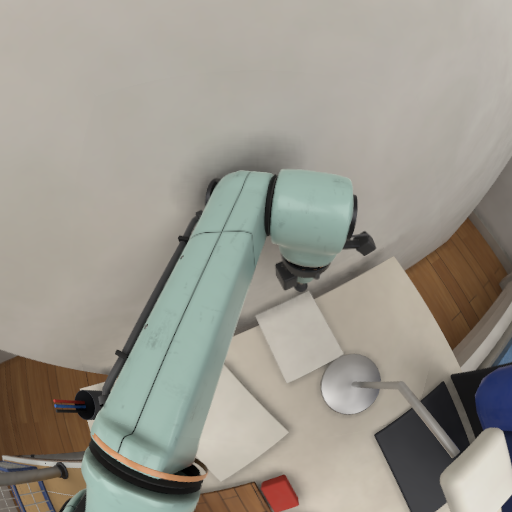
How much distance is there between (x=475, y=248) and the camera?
146.7cm

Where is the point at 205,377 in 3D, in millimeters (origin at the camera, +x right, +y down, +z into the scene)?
(-30, 72, 126)

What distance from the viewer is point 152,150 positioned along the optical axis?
188 millimetres

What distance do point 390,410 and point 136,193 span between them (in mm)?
768

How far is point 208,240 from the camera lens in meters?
0.18

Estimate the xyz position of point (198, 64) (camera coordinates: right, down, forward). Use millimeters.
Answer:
(-46, -152, 140)

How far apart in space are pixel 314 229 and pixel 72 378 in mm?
2080

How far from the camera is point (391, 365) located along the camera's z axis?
563 mm

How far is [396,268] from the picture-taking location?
2.327ft

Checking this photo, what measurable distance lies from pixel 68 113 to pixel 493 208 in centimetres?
259.8

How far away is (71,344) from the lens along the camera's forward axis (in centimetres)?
40.3

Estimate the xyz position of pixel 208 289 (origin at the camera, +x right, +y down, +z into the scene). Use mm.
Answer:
(-31, 22, 150)

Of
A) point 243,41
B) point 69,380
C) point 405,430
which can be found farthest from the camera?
point 69,380

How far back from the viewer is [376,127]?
0.883 feet

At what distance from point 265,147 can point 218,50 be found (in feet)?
0.39

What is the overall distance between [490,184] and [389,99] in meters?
1.45

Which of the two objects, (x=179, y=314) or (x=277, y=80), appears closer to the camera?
(x=179, y=314)

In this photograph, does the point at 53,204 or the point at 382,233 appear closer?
the point at 53,204

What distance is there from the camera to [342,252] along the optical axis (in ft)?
1.95

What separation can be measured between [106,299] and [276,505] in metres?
0.65

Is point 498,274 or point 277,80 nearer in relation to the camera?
point 277,80

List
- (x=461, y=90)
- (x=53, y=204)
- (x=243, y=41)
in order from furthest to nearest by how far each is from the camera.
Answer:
(x=461, y=90), (x=53, y=204), (x=243, y=41)

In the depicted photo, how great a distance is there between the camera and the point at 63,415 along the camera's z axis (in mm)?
1117
